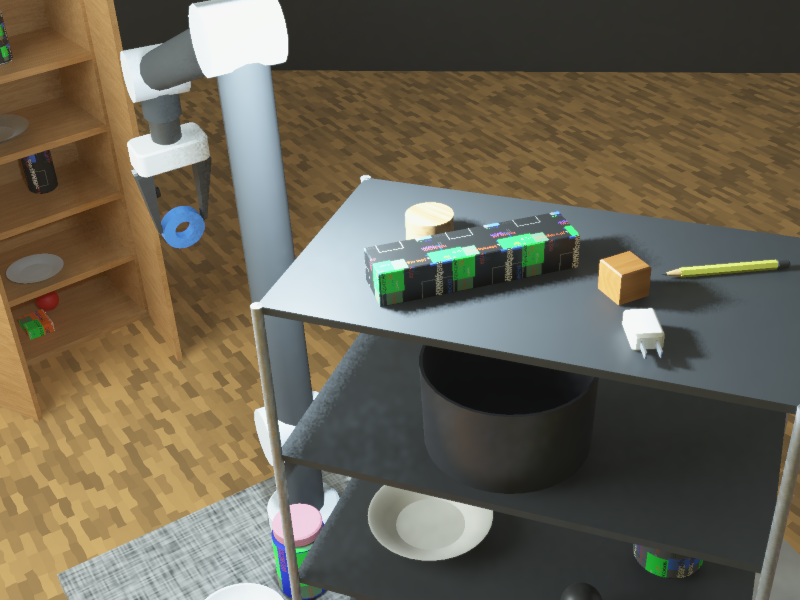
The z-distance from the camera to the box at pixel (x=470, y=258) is 92.8 centimetres.
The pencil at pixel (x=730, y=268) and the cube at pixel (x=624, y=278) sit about 11.5 centimetres from each other.
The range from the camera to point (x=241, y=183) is 115.6 centimetres.
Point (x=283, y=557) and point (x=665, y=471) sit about 52.4 centimetres from each other.
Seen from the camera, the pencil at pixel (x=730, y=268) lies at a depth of 94.5 centimetres.
